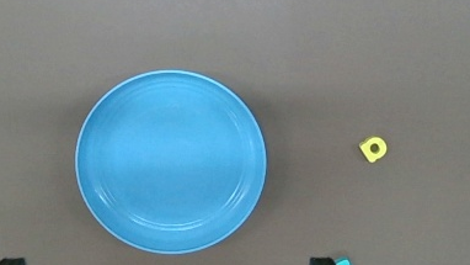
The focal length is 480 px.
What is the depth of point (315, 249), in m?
0.538
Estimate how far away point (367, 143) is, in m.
0.518
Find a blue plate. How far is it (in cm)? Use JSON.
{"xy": [172, 155], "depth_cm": 51.7}
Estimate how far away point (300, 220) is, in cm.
53.2
